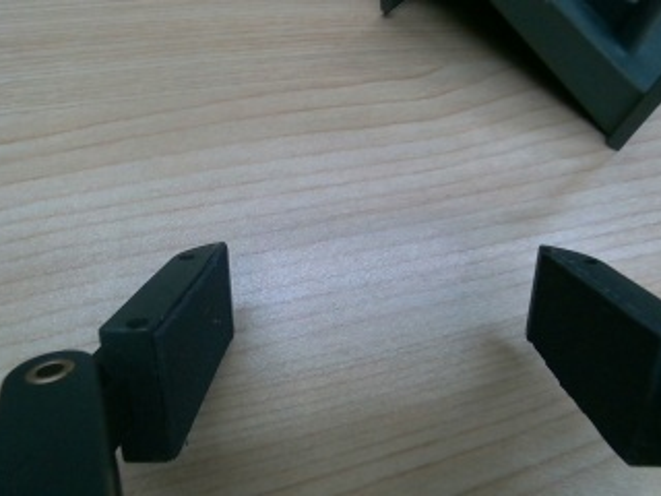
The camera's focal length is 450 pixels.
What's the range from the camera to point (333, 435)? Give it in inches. 4
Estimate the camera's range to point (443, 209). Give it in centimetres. 13
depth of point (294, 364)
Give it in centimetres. 11
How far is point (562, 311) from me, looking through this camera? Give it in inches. 3
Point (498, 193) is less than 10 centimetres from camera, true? No
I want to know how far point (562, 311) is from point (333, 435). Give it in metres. 0.05
